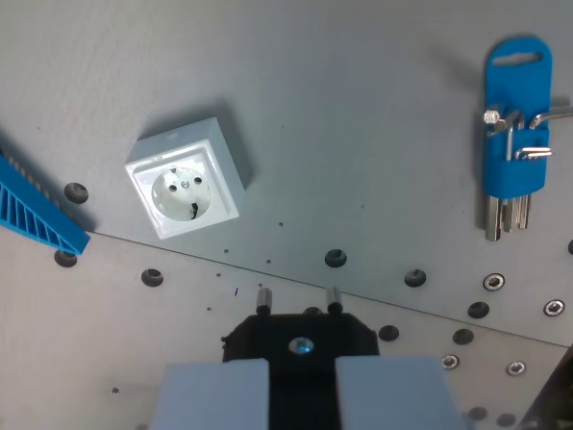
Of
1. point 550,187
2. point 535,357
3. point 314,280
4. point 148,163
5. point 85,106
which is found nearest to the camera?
point 148,163

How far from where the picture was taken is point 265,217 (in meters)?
0.456

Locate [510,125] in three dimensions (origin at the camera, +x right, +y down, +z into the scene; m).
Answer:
(0.147, -0.059, 0.387)

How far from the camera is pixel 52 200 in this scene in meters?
0.446

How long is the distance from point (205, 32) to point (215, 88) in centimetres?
3.8

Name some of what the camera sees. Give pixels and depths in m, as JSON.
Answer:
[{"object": "hex keys", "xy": [514, 139], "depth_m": 0.407}, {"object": "blue rack", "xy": [26, 201], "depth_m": 0.415}, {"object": "table", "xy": [362, 76], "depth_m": 0.406}, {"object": "socket", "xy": [186, 179], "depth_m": 0.406}]

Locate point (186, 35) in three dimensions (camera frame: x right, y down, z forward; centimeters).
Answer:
(-6.7, -12.0, 39.2)

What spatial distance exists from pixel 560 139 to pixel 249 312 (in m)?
0.276

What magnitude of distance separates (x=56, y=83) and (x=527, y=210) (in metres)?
0.351

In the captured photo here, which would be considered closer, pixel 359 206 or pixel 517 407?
pixel 359 206

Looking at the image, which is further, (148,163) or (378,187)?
(378,187)

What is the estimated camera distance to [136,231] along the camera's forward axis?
0.459m

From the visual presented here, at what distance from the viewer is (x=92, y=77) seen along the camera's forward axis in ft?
1.326

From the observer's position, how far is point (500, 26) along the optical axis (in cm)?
39.2

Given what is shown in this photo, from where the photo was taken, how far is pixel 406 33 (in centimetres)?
39.3

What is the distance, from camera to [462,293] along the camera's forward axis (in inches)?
19.25

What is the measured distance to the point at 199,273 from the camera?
47.9 cm

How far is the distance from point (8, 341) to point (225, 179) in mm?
267
